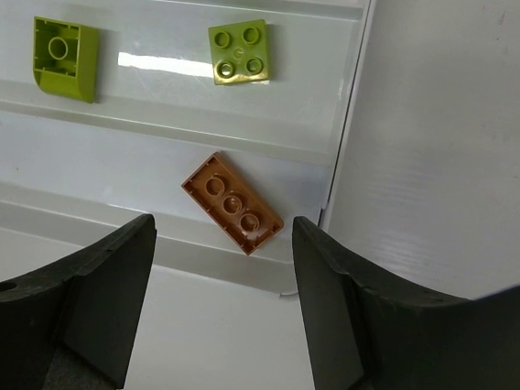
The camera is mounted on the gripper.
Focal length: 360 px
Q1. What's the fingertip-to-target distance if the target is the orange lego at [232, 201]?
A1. 85 millimetres.

